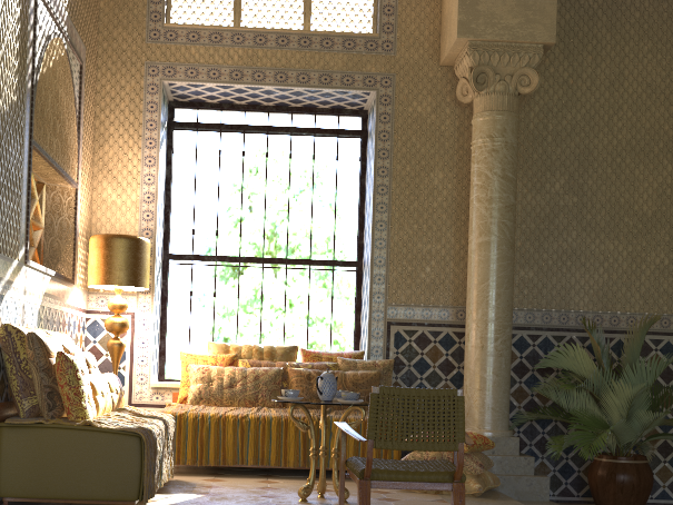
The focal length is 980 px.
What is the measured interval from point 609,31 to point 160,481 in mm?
8643

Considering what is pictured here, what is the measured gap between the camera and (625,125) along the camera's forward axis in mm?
13515

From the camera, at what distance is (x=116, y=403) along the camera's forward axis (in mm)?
9829

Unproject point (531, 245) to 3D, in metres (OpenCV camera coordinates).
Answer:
(2.57, -0.08, 13.24)

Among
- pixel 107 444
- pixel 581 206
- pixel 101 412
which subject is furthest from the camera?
pixel 581 206

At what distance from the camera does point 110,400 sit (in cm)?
941

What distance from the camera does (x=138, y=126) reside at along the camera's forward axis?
1299cm

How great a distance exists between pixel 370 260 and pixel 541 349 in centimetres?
255

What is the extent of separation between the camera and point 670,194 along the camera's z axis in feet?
44.2

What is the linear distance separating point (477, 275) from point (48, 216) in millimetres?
5186

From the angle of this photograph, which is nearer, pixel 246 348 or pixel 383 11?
pixel 246 348

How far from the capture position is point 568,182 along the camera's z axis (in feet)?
43.9

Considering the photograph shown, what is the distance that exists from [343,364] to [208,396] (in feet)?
5.81

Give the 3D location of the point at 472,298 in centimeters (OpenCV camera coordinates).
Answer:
(168, 58, 1230)

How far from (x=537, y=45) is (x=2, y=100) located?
267 inches

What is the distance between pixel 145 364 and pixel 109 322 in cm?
109

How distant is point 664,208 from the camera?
13439 mm

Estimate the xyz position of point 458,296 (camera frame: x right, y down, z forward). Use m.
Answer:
(1.61, 0.59, 13.08)

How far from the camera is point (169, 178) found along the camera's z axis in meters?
13.9

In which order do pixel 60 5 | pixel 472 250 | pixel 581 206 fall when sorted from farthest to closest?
pixel 581 206 → pixel 472 250 → pixel 60 5

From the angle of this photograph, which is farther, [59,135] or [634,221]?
[634,221]

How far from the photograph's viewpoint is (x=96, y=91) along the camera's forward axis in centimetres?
1298
